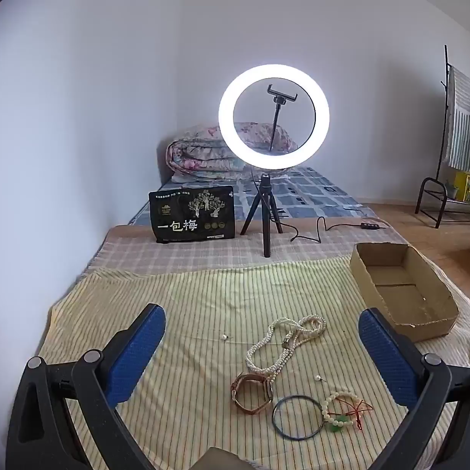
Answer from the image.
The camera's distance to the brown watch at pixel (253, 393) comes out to 274 mm.
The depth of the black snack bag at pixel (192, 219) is 615 mm.
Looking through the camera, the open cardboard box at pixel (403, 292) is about 440 mm away.
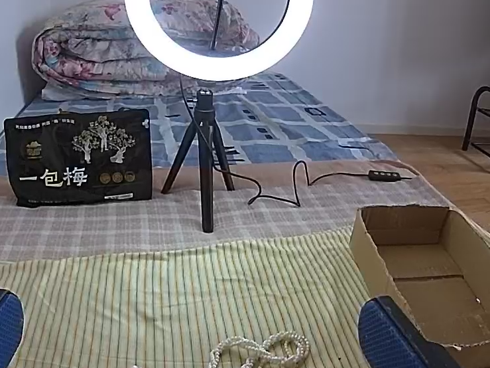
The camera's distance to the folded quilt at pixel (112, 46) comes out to 1223 mm.
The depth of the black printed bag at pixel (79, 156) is 623 mm.
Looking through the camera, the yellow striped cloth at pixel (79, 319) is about 414 mm away.
